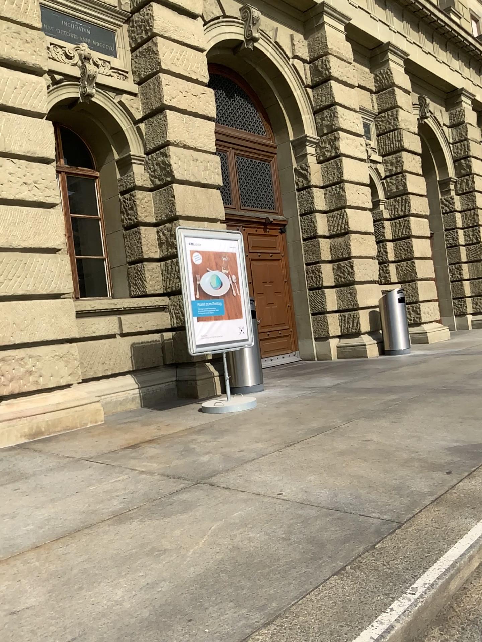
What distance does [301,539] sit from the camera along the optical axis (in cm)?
234

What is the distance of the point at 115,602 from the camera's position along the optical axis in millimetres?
1985

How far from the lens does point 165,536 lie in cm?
252

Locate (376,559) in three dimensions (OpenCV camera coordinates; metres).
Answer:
(0.53, 0.96, 2.09)

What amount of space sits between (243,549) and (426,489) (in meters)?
1.07

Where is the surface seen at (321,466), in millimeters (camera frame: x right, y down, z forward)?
(511, 957, 3359)

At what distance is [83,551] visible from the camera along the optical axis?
2.46 m

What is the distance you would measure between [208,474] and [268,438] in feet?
2.88

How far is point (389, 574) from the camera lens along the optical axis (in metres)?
1.97

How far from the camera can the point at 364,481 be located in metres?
3.02

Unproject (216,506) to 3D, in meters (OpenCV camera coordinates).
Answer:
(-0.13, 1.02, 2.84)

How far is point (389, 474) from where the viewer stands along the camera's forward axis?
10.2 feet

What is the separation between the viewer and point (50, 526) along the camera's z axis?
9.22 ft

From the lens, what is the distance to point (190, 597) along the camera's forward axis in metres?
1.97
